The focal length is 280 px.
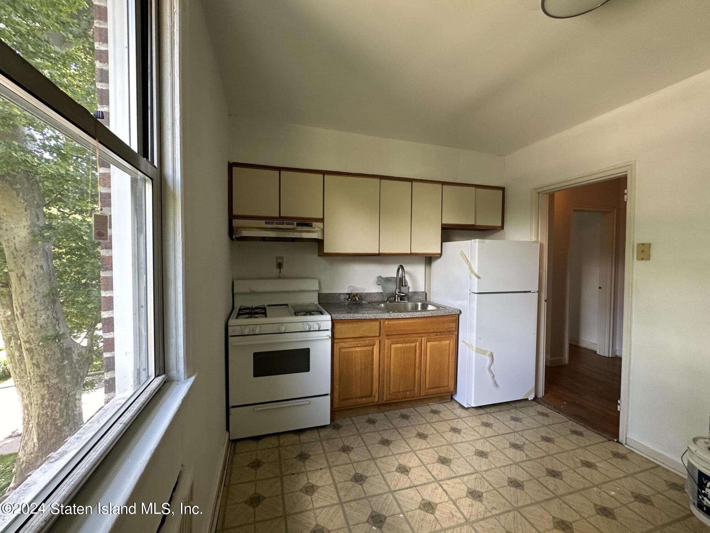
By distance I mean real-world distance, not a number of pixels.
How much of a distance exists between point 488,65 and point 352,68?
0.84m

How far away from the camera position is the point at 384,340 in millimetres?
2500

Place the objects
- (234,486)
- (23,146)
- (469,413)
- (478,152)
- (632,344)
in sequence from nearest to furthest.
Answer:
(23,146) → (234,486) → (632,344) → (469,413) → (478,152)

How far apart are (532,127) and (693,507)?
274 centimetres

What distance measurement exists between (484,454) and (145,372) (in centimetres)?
216

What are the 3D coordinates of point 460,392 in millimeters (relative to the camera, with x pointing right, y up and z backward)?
(1011, -1206, -2715)

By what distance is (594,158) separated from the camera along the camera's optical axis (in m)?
2.33

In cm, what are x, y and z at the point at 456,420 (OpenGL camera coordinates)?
(88, -133, -245)

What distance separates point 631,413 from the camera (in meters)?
2.09

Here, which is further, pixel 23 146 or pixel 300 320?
pixel 300 320

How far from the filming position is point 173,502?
854 millimetres

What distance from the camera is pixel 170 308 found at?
104 cm

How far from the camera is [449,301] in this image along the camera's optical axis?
9.38 feet

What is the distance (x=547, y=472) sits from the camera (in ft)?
6.03

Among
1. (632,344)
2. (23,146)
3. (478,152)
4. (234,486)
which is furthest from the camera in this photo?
(478,152)

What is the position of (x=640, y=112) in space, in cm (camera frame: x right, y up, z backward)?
(207, 111, -204)

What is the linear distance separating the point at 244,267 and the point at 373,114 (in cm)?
179

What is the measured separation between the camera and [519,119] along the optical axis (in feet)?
7.88

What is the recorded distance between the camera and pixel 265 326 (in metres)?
2.13

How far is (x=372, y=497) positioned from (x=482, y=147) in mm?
3239

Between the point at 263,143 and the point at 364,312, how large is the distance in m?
1.75

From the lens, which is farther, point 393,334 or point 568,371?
point 568,371

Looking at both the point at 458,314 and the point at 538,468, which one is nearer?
the point at 538,468
